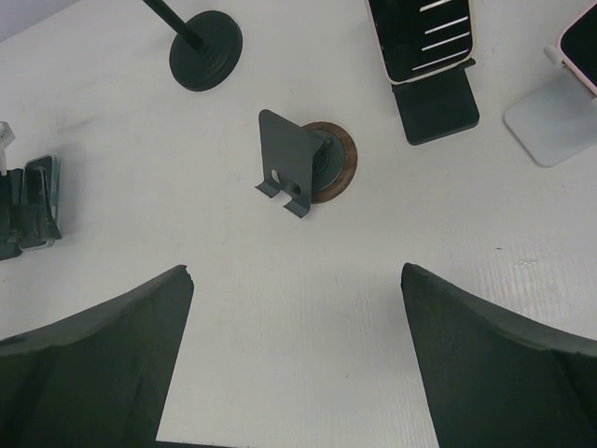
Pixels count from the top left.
Question: Estimate how far from the lens pixel [159, 299] is.
Answer: 115 mm

Question: Estimate how far from the lens pixel [293, 291] is.
Answer: 393 mm

Question: Estimate how far from the lens pixel [332, 308] is.
Answer: 374 mm

Question: Estimate how far from the lens pixel [225, 328] is.
Answer: 417 mm

Question: Estimate how far from the lens pixel [511, 74] is.
Answer: 345 mm

